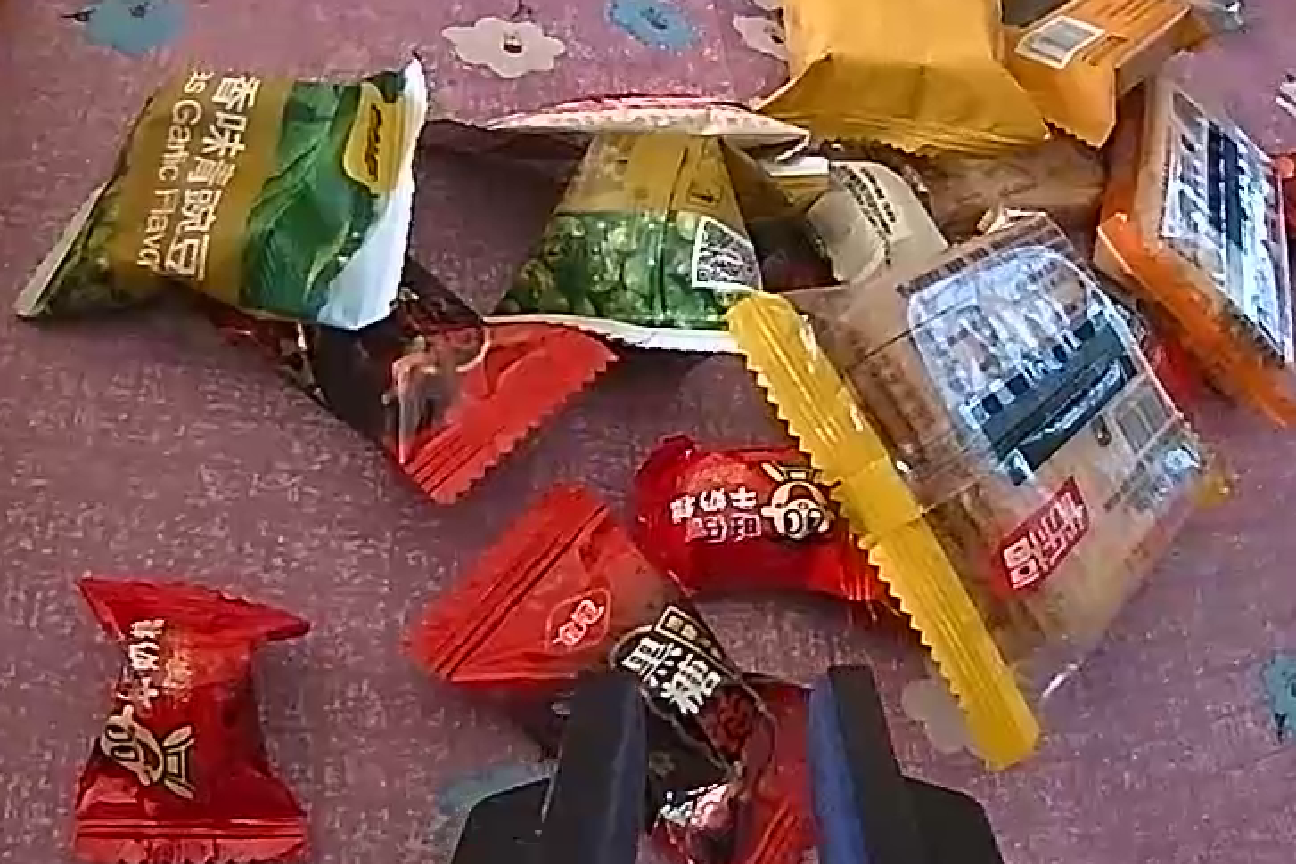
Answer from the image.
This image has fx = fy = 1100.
### To slide the green packet seen at (257, 193) away from the small red candy seen at (722, 513), which way should I push it, right or left, from the camera's view?
Left

### Is it false or true that the green packet seen at (257, 193) lies on the side of the small red candy seen at (722, 513) opposite the right?
True

